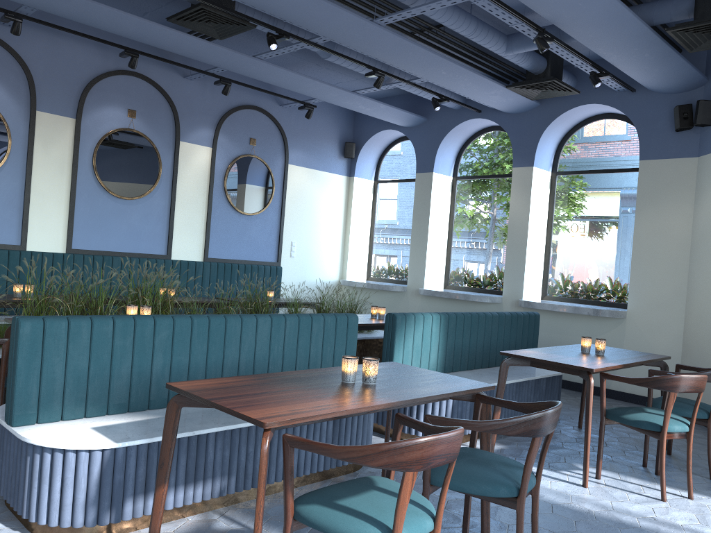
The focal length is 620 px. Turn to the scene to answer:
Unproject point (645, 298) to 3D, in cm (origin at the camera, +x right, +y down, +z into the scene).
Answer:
(317, 35, 673)

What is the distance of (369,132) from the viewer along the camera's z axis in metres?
9.83

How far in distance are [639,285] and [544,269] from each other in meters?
1.49

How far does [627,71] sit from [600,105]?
113cm

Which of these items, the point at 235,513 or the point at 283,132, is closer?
the point at 235,513

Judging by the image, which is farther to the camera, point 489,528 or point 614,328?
point 614,328

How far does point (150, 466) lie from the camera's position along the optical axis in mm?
2837

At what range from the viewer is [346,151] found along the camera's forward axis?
9876 millimetres

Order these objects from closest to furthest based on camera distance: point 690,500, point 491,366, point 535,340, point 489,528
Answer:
point 489,528 < point 690,500 < point 491,366 < point 535,340

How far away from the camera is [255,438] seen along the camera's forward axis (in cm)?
327

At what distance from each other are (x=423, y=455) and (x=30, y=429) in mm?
1883

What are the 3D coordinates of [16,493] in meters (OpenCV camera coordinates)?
(-1.53, 1.02, 2.78)

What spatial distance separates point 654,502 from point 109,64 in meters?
6.98

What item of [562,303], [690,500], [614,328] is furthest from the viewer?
[562,303]

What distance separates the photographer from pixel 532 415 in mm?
2453

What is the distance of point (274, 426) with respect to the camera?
6.95 ft

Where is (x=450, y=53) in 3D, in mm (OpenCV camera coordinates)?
(1097, -2462, 7124)

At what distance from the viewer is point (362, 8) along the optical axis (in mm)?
6297

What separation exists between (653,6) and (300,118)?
525cm

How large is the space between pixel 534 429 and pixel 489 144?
271 inches

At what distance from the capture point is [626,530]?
329 centimetres

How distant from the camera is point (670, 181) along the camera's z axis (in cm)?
660

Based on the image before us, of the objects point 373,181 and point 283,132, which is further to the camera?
point 373,181
